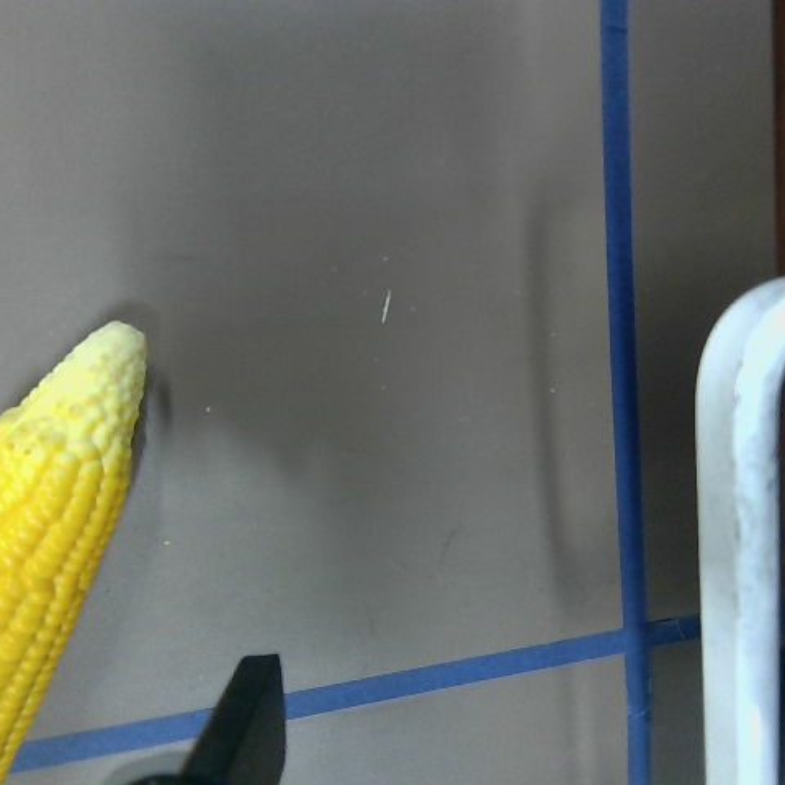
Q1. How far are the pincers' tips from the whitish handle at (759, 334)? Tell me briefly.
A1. The gap from the gripper tips to the whitish handle at (759, 334) is around 8.6 cm.

